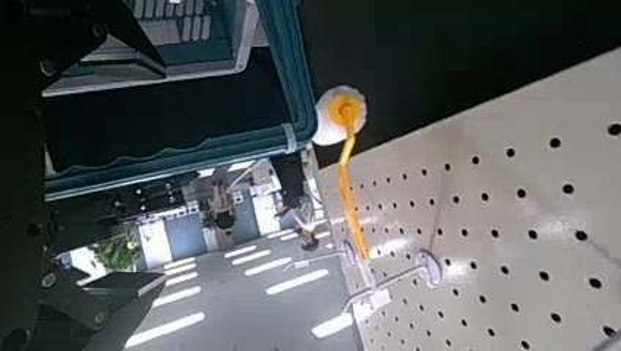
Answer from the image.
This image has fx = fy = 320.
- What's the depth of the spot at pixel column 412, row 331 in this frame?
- 37.0 cm.
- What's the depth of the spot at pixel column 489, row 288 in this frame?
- 25.6 cm.
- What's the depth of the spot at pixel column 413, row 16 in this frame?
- 29.0 cm.
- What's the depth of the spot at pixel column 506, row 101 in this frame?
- 21.2 cm.
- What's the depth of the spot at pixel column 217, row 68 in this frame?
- 31.7 cm.
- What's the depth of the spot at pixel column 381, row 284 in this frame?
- 29.8 cm.
